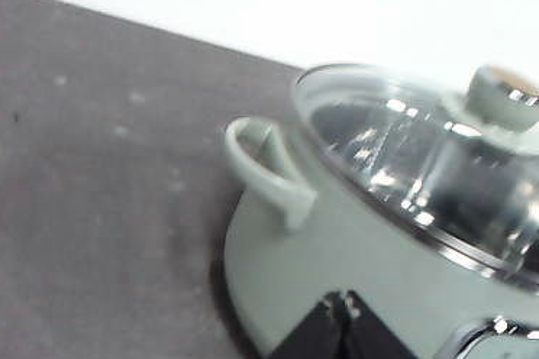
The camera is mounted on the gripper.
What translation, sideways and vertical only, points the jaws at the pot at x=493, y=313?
right: 7.1 centimetres; down: 9.4 centimetres
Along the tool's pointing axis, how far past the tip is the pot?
15.0 centimetres
